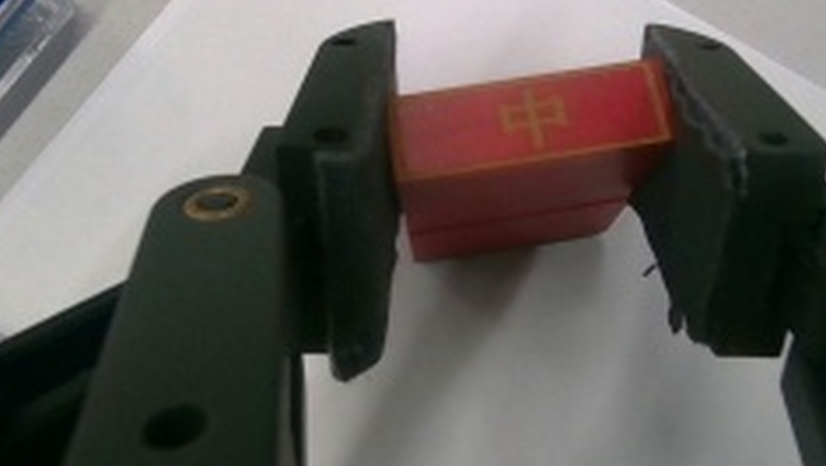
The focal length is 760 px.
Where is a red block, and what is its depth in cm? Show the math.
Position in the image: (523, 152)
Edge pixels: (396, 180), (670, 140)
Span in pixels = sqrt((670 - 396)**2 + (180 - 140)**2) = 277 px
Physical span ~ 3.4 cm
Depth = focal length * physical span / span in pixels = 760 * 3.4 / 277 = 9.3 cm
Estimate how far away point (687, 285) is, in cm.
9.1
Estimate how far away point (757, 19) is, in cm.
14.2
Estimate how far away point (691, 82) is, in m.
0.091
